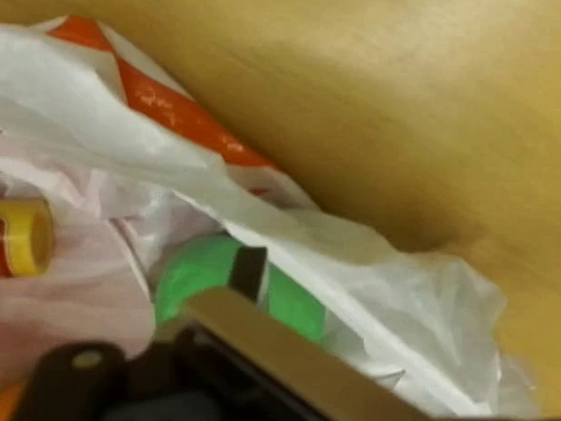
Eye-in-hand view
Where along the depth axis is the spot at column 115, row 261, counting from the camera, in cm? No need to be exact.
The depth is 37 centimetres.
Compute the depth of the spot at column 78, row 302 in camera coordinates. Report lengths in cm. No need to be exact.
That's 40 centimetres.
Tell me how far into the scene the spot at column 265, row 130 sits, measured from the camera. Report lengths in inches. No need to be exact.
Depth: 12 inches.
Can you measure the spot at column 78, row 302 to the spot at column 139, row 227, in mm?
Just about 89 millimetres.
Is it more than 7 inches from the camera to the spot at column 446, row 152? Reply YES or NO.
YES
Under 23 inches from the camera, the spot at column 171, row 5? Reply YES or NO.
YES
